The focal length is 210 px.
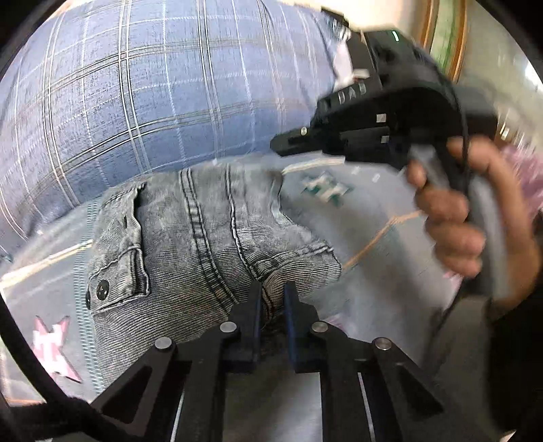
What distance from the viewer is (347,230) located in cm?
27.0

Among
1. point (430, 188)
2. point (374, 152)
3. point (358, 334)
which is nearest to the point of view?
point (430, 188)

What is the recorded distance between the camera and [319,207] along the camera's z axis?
0.971 feet

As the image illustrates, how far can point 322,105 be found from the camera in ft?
0.36

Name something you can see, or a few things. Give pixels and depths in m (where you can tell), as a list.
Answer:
- grey blanket (373, 211): 0.312 m
- waistband button (103, 290)
- large blue plaid cushion (153, 85): 0.247 m

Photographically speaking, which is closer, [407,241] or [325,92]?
[407,241]

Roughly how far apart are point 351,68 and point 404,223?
52.7 cm

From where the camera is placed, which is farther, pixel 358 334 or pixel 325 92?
pixel 325 92

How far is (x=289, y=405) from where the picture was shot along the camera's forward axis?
0.418 feet

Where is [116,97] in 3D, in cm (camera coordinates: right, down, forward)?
(-25.5, -22.4, 21.6)

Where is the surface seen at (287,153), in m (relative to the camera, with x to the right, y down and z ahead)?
(0.015, -0.071, 0.176)

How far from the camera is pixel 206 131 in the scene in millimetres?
352

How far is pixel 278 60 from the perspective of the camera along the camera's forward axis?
356 mm

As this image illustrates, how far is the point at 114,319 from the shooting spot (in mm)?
99

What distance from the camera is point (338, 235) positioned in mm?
261

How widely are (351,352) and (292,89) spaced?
52.1 centimetres

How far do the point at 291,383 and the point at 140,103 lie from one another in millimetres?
431

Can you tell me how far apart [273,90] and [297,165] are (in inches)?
7.45
